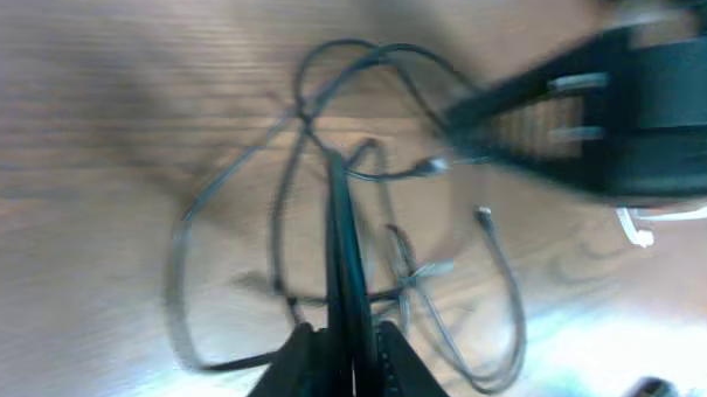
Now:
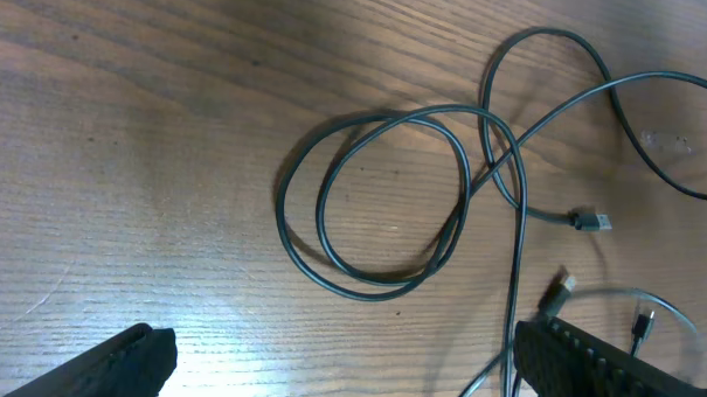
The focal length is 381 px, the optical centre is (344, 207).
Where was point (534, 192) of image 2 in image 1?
[375, 161]
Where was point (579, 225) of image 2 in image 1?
[421, 174]
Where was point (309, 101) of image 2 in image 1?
[154, 159]
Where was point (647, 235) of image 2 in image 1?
[486, 161]
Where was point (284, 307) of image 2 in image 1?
[194, 324]
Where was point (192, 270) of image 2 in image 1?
[102, 323]
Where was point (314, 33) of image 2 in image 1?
[140, 107]
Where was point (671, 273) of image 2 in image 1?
[518, 183]
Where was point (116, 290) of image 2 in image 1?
[39, 362]
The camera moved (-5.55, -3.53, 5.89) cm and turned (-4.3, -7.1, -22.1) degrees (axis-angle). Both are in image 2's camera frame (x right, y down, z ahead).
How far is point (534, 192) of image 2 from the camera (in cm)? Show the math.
In image 1: (375, 161)
Lens distortion: small
Corrected for the turn = (375, 161) rotated by (4.3, 7.1, 22.1) degrees = (444, 156)
Parallax in x = 444 - 534 = -90 px
Pixels from centre = 444 - 344 = 100 px
Depth = (focal length × move right - pixels from centre × move ahead) / parallax = (381 × (-5.55) - 100 × 5.89) / (-90) = (-2114.55 - 589) / (-90) = -2703.55 / (-90) = 30.0 cm
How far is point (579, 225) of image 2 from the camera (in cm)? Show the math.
In image 1: (421, 174)
Lens distortion: small
Corrected for the turn = (421, 174) rotated by (4.3, 7.1, 22.1) degrees = (484, 186)
Parallax in x = 484 - 579 = -95 px
Pixels from centre = 484 - 344 = 140 px
Depth = (focal length × move right - pixels from centre × move ahead) / parallax = (381 × (-5.55) - 140 × 5.89) / (-95) = (-2114.55 - 824.6) / (-95) = -2939.15 / (-95) = 30.9 cm
